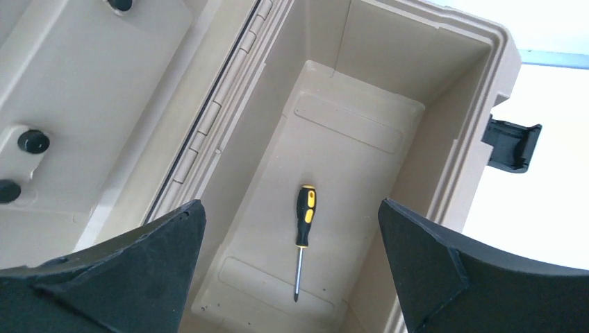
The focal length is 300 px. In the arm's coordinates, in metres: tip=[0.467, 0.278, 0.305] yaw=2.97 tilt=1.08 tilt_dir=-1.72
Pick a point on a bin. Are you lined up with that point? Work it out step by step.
Bin: at (416, 55)
Where the gripper would land if it went straight down: (300, 221)
Gap right in the picture: about 0.139 m
Gap up in the picture: about 0.190 m
Picture right, in the arm's axes = (cos(yaw), sin(yaw)) = (cos(2.97), sin(2.97)) = (-0.985, 0.171)
Picture up, in the arm's axes = (-sin(yaw), cos(yaw)) = (-0.171, -0.985)
Move = gap right * picture right + gap up * picture up = 0.139 * (-0.985, 0.171) + 0.190 * (-0.171, -0.985) = (-0.169, -0.163) m
Goal = tip + move = (0.467, 0.278) + (-0.169, -0.163) = (0.298, 0.115) m
Distance to move = sqrt((-0.169)^2 + (-0.163)^2) = 0.235 m
Lined up (within 0.02 m)? 0.235 >= 0.02, so no
